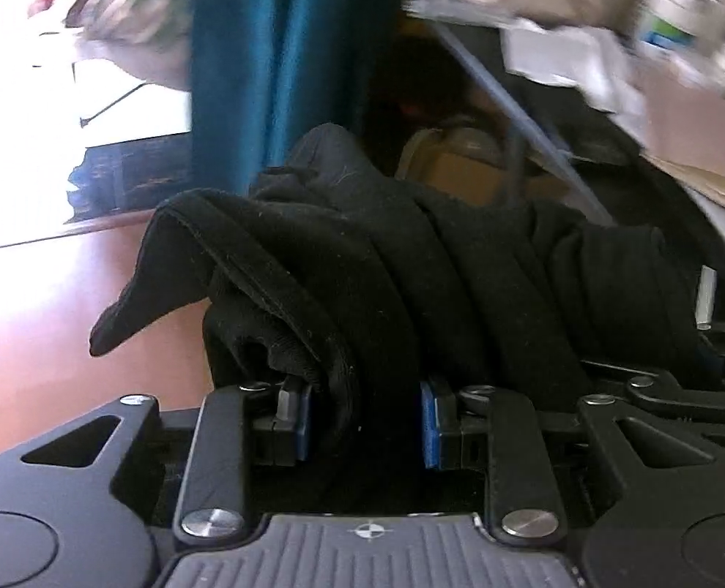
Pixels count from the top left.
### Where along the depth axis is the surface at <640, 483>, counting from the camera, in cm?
6.4

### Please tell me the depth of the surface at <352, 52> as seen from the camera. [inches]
34.7

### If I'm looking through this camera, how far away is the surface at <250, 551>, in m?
0.060

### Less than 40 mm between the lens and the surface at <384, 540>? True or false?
False.

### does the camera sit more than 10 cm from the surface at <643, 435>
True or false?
False.

